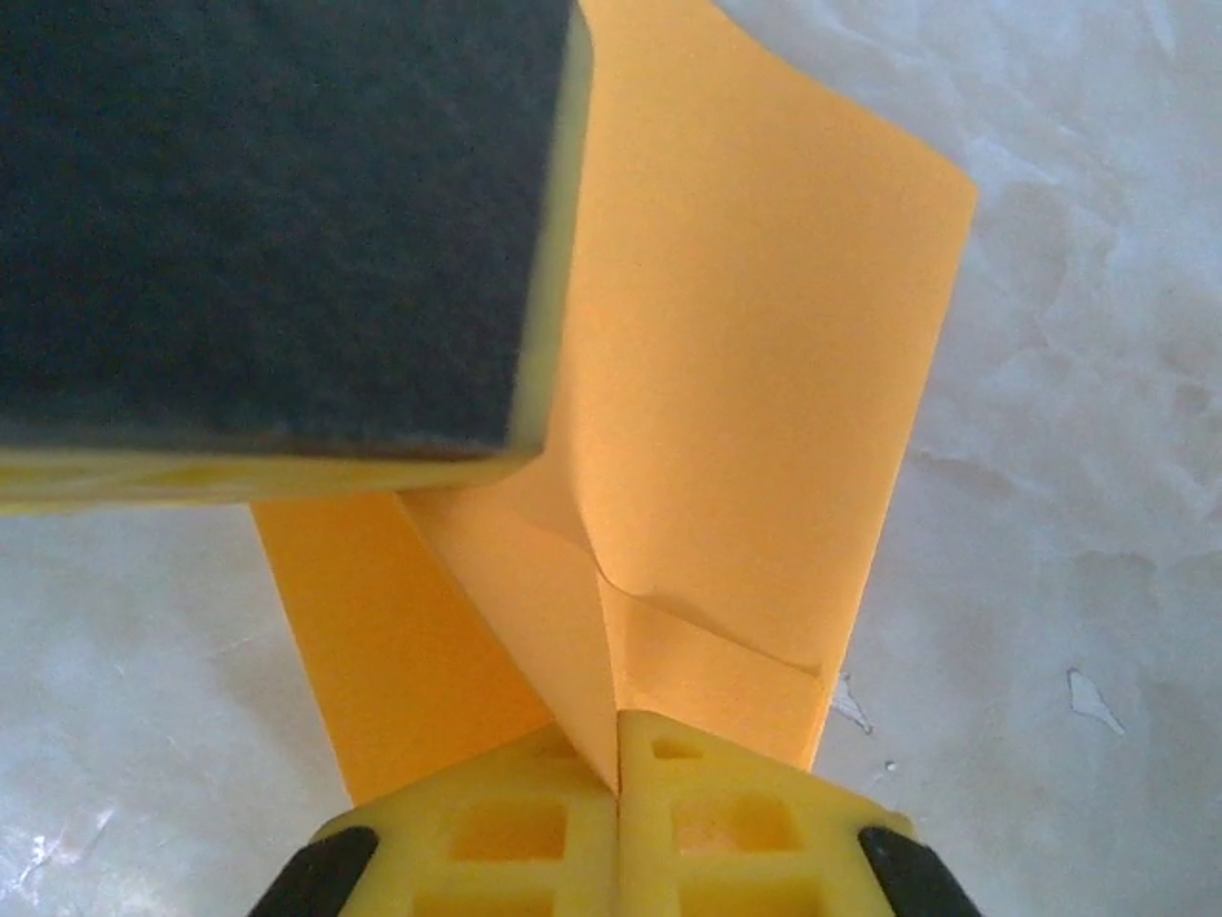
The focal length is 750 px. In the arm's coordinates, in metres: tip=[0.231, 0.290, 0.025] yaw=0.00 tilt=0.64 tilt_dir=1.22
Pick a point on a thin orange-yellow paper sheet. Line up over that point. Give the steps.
Thin orange-yellow paper sheet: pixel (673, 564)
Going straight down, the gripper lands at: (581, 720)
Gap right in the picture: about 0.014 m
Gap up in the picture: about 0.023 m
Picture right, in the arm's axes = (cos(yaw), sin(yaw)) = (cos(0.00), sin(0.00)) = (1.000, 0.000)
Picture up, in the arm's axes = (-sin(yaw), cos(yaw)) = (0.000, 1.000)
Move = gap right * picture right + gap up * picture up = 0.014 * (1.000, 0.000) + 0.023 * (0.000, 1.000) = (0.014, 0.023) m
Goal = tip + move = (0.231, 0.290) + (0.014, 0.023) = (0.245, 0.313) m
Length of the move = sqrt(0.014^2 + 0.023^2) = 0.027 m
Already lined up (within 0.02 m)? 0.027 >= 0.02, so no
